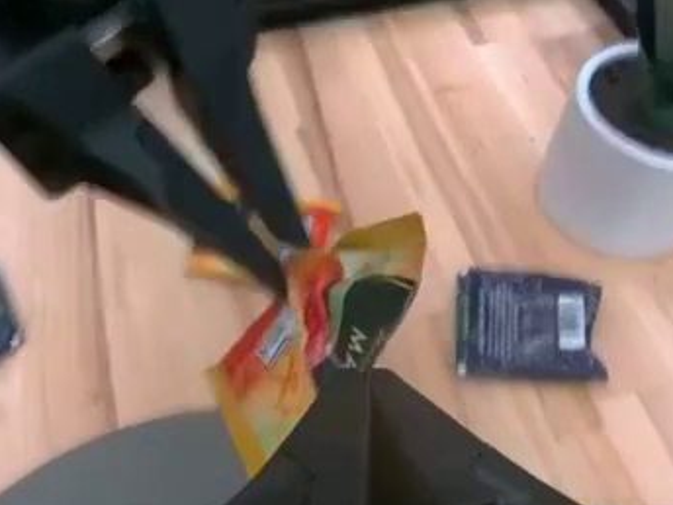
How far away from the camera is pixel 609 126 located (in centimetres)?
32.4

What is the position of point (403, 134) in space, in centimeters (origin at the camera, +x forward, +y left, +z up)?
(41.9, -4.3, 7.6)

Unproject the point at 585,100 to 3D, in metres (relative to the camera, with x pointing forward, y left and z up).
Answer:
(0.331, -0.126, 0.076)

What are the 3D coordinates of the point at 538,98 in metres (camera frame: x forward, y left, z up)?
(0.440, -0.135, 0.103)

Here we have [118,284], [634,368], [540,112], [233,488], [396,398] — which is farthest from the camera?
[540,112]

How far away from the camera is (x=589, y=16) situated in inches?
19.32

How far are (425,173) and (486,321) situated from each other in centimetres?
11.1

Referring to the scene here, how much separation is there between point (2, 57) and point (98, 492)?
0.21m

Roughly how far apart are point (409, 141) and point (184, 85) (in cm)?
27.1

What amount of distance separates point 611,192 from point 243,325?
0.665ft

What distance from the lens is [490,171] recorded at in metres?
0.40

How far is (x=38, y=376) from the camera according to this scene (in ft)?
1.03

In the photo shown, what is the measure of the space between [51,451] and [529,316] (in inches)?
9.75

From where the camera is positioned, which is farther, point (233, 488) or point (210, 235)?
point (233, 488)

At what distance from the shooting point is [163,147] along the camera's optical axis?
0.489 feet

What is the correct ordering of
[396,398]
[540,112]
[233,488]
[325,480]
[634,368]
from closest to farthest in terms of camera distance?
[325,480] → [396,398] → [233,488] → [634,368] → [540,112]

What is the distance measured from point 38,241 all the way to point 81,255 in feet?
0.10

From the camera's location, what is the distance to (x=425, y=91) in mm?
443

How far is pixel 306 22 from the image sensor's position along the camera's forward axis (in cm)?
48.3

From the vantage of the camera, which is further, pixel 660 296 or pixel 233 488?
pixel 660 296

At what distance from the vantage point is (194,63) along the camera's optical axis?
15.1cm

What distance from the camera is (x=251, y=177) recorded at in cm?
15.4

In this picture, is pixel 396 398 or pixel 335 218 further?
pixel 335 218
